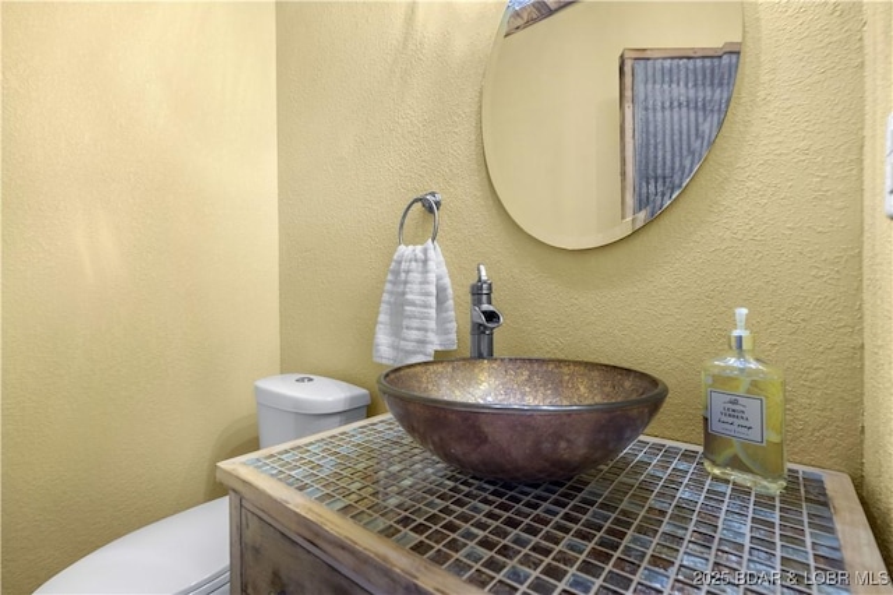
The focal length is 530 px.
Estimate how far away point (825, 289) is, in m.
0.766
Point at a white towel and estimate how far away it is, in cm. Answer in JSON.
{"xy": [415, 307], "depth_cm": 111.9}
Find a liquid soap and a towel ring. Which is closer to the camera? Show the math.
Liquid soap: pixel (744, 415), depth: about 70.1 cm
Towel ring: pixel (429, 206), depth: about 120.5 cm
Depths: 70.1 < 120.5
Closer to the camera: liquid soap
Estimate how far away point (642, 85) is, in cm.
92.2
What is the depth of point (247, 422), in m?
1.604
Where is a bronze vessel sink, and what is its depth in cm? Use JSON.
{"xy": [521, 414], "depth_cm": 60.9}
